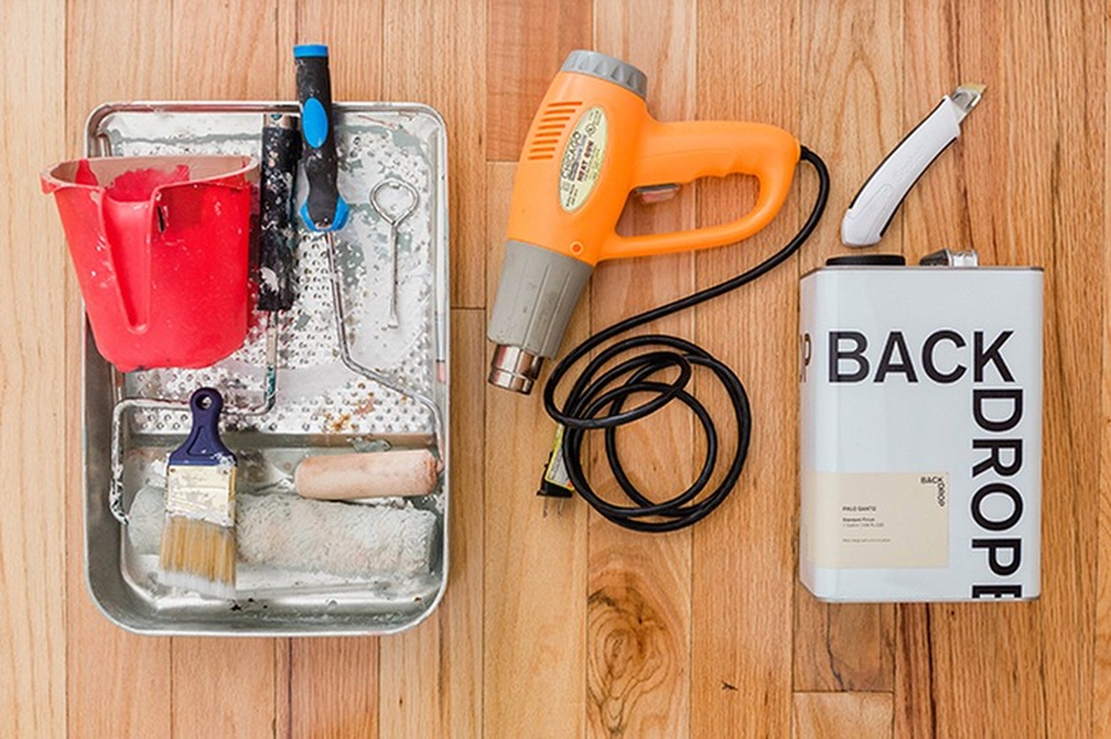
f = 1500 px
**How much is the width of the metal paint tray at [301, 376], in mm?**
Approximately 281 millimeters.

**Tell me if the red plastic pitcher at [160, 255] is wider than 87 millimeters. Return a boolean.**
true

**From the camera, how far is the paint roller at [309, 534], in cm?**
Maybe 113 centimeters.

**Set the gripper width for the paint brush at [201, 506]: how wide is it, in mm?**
About 51 millimeters.

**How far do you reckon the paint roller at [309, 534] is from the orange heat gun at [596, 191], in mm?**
The distance is about 334 millimeters.

